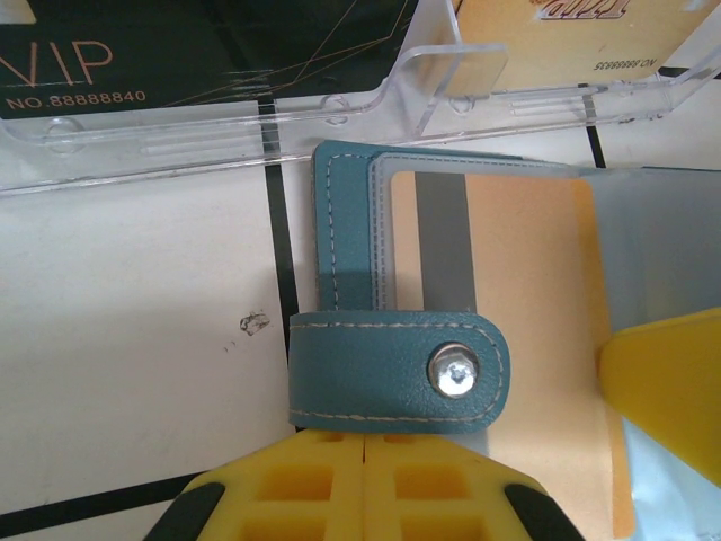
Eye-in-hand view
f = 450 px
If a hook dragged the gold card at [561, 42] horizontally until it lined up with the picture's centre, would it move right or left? Left.
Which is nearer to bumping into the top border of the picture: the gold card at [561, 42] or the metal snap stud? The gold card.
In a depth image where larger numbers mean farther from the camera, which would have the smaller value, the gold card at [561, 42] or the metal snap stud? The metal snap stud.
